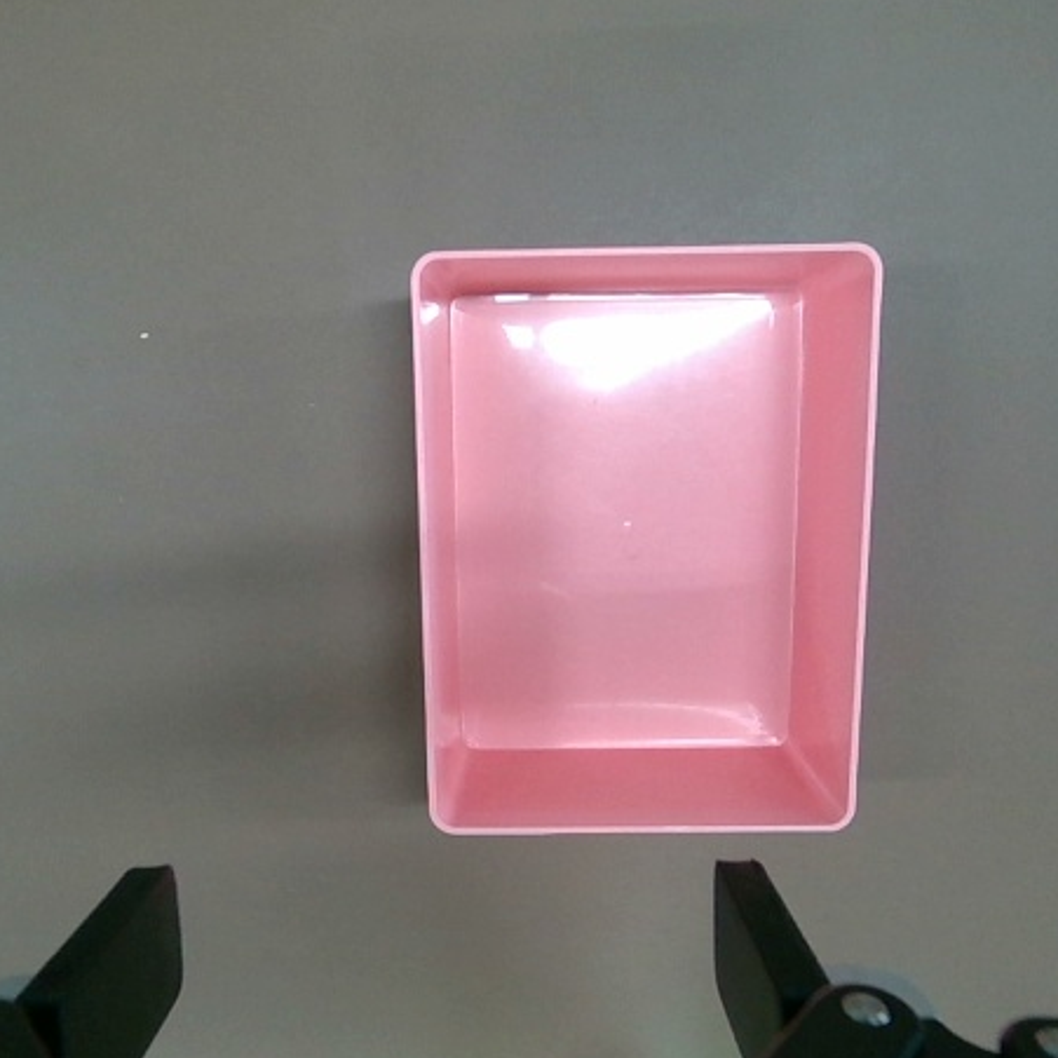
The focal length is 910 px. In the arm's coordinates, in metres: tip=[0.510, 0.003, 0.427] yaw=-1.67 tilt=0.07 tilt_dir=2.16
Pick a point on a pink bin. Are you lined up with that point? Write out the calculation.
Pink bin: pixel (646, 416)
Spot straight below the gripper: (519, 534)
Gap right in the image ~ 0.081 m
Gap up in the image ~ 0.074 m
Image right, in the arm's axes = (cos(yaw), sin(yaw)) = (cos(-1.67), sin(-1.67)) = (-0.099, -0.995)
Image up, in the arm's axes = (-sin(yaw), cos(yaw)) = (0.995, -0.099)
Move = gap right * image right + gap up * image up = 0.081 * (-0.099, -0.995) + 0.074 * (0.995, -0.099) = (0.066, -0.088) m
New position = tip + move = (0.510, 0.003) + (0.066, -0.088) = (0.576, -0.085) m
Distance to move = sqrt(0.066**2 + (-0.088)**2) = 0.110 m
Lined up (within 0.02 m)? 0.110 >= 0.02, so no
